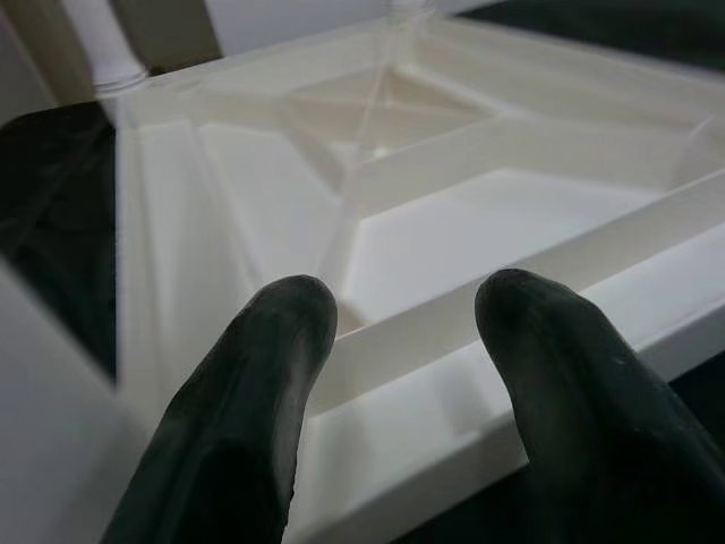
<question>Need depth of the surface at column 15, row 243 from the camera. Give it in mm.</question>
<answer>261 mm.</answer>
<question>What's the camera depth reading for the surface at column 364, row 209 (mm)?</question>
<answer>239 mm.</answer>
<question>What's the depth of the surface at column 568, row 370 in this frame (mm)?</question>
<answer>65 mm.</answer>
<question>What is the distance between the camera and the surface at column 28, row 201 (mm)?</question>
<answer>309 mm.</answer>
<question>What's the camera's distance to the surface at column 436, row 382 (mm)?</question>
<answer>138 mm.</answer>
